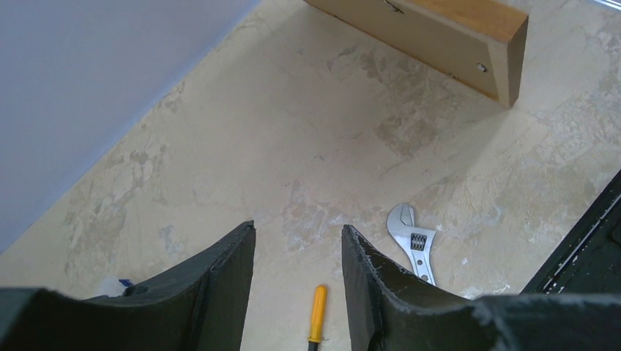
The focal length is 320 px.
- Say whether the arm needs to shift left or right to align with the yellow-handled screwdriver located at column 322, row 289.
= right
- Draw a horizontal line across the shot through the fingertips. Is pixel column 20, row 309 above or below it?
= below
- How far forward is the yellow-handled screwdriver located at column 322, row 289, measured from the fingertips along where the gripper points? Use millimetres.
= 96
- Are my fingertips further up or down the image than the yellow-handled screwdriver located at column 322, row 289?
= up
